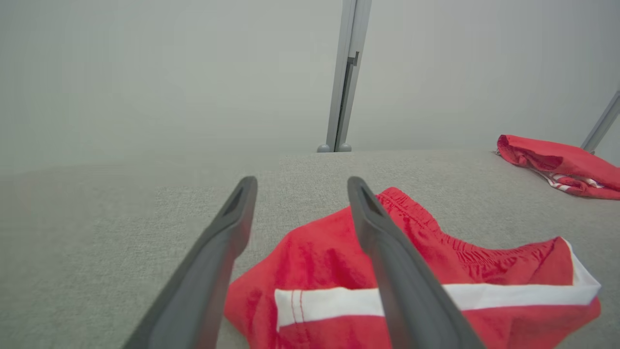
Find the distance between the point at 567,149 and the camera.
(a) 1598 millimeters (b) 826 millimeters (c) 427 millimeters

c

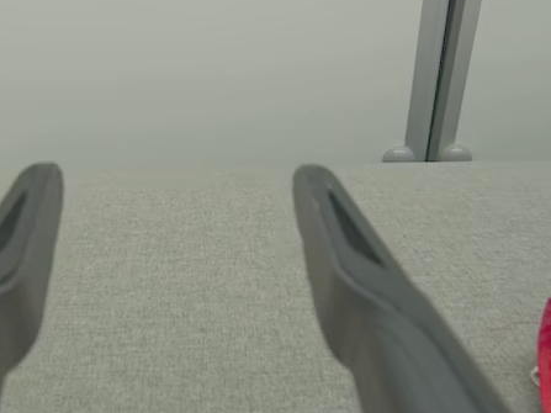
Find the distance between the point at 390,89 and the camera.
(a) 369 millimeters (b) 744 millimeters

b

